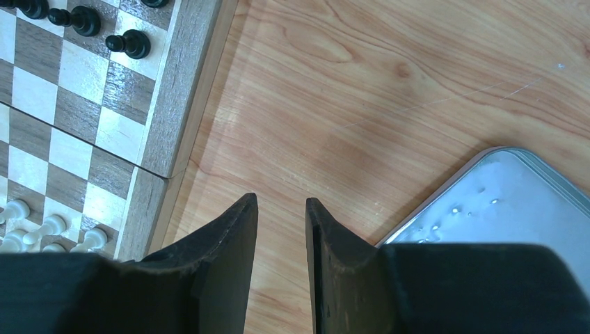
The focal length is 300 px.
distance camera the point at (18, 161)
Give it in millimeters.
roughly 213mm
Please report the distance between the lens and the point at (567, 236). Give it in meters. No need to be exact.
roughly 0.19m
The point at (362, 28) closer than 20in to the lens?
yes
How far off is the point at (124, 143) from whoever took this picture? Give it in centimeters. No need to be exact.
roughly 19cm
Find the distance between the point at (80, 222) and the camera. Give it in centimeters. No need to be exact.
roughly 22cm
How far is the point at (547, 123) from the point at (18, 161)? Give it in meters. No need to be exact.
roughly 0.35m
